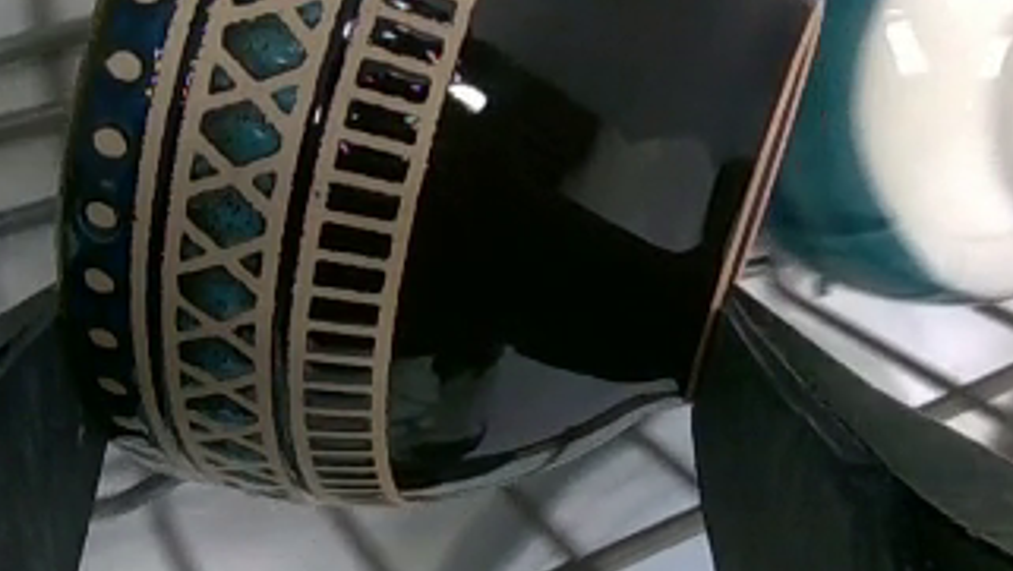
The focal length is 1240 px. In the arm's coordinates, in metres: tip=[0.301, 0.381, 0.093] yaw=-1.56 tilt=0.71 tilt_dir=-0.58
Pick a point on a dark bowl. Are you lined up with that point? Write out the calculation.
Dark bowl: at (449, 67)
Where the gripper would land if lowered straight down: (398, 308)
Error right in the image: about -0.008 m (measured in the arm's xy plane; from this camera angle, the point appears right of the landing spot)
Error up in the image: about 0.037 m
Image right, in the arm's axes = (cos(yaw), sin(yaw)) = (cos(-1.56), sin(-1.56)) = (0.011, -1.000)
Image up, in the arm's axes = (-sin(yaw), cos(yaw)) = (1.000, 0.011)
Move = error right * image right + error up * image up = -0.008 * (0.011, -1.000) + 0.037 * (1.000, 0.011) = (0.037, 0.008) m
Target = tip + move = (0.301, 0.381) + (0.037, 0.008) = (0.338, 0.389) m
Length of the move = sqrt(0.037^2 + 0.008^2) = 0.038 m
Lined up (within 0.02 m)? 0.038 >= 0.02, so no
